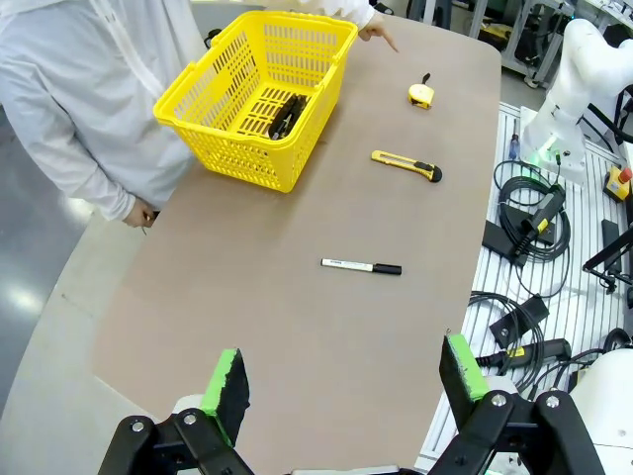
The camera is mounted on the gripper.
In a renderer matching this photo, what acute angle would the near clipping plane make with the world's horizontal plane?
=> 25 degrees
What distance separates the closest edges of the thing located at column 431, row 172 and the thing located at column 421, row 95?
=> 160 mm
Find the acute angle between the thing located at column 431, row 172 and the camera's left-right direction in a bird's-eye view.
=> 26 degrees
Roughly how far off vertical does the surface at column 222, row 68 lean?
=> 8 degrees
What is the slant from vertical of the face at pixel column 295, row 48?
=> 7 degrees
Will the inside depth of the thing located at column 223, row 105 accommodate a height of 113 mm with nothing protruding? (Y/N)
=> Y
